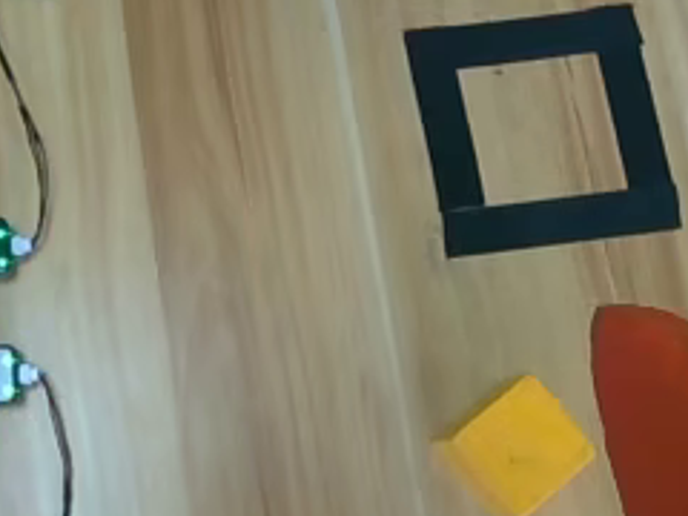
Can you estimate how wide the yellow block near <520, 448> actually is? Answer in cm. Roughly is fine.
That'd be about 4 cm.
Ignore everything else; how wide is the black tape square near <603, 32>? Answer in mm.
Close to 100 mm.
